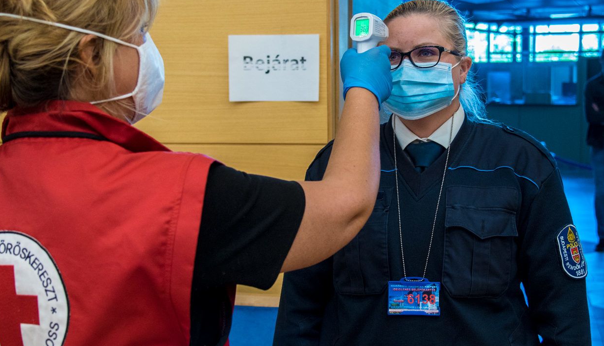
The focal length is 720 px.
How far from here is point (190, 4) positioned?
2294 mm

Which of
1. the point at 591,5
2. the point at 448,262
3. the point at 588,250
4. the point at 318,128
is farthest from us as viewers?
the point at 591,5

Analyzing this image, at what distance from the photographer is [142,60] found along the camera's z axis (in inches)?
41.7

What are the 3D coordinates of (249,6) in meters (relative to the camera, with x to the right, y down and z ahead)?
(-0.16, -0.52, 2.25)

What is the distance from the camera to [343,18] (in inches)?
89.5

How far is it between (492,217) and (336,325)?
398 mm

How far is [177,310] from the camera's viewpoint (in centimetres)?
93

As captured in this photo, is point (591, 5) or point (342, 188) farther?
point (591, 5)

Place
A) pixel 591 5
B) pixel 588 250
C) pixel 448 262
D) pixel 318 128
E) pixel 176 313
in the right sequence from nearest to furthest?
pixel 176 313, pixel 448 262, pixel 318 128, pixel 588 250, pixel 591 5

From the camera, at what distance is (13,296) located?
93 centimetres

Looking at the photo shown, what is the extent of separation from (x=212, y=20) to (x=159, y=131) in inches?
15.7

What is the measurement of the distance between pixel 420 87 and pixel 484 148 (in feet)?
0.63

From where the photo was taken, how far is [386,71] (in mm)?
1218

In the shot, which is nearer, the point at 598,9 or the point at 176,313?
the point at 176,313

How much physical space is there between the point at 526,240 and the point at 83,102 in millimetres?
930

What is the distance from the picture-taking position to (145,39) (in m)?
1.08

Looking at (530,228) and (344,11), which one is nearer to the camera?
(530,228)

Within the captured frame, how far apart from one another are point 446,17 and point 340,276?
0.64 m

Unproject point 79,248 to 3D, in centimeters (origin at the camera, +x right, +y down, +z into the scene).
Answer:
(-27, 9, 91)

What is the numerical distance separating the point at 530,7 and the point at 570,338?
13.3 meters

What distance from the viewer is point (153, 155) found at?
3.11ft

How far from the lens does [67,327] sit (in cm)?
92

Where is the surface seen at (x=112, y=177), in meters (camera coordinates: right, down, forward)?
(-0.24, 0.01, 0.92)
